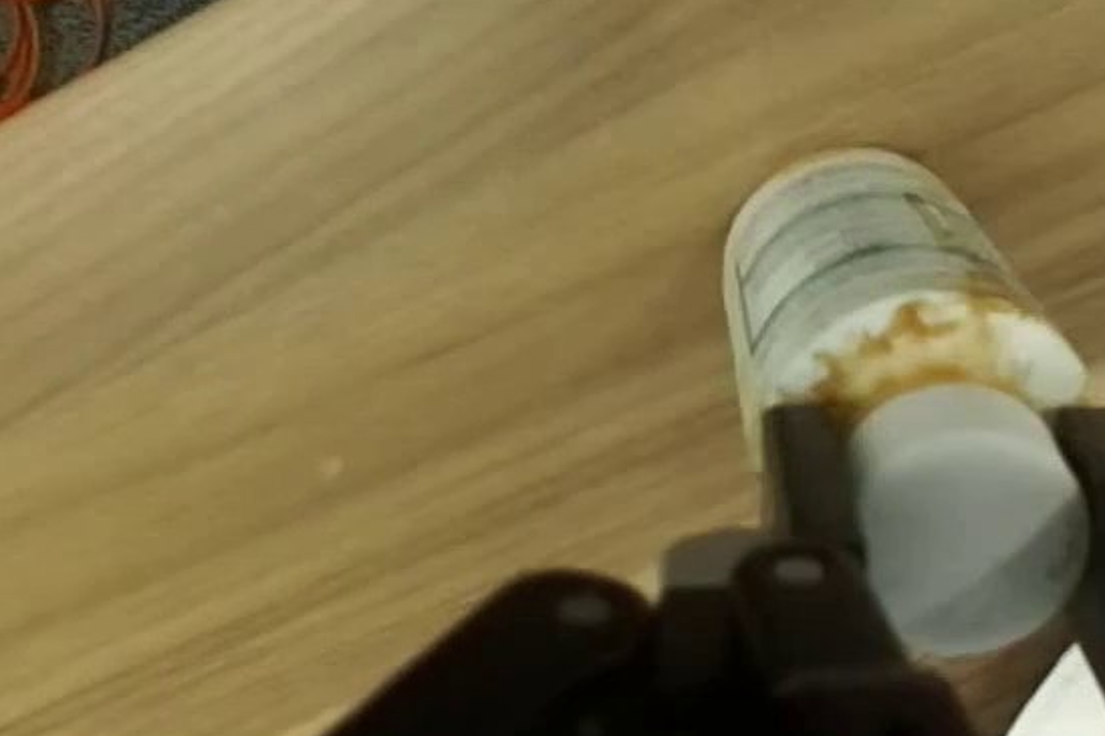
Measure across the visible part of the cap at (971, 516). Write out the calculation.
Physical size ≈ 2.8 cm
Edge pixels: (946, 385), (996, 646)
Size in the image = √((996 - 946)² + (646 - 385)²) = 266 px
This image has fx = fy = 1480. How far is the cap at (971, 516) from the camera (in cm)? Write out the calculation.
Distance = focal length · physical size / size in the image = 1480 · 2.8 / 266 = 15.6 cm
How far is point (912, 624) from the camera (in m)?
0.156
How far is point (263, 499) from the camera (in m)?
0.257
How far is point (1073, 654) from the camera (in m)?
0.248
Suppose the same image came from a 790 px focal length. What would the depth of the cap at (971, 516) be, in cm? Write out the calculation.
Distance = focal length · physical size / size in the image = 790 · 2.8 / 266 = 8.3 cm
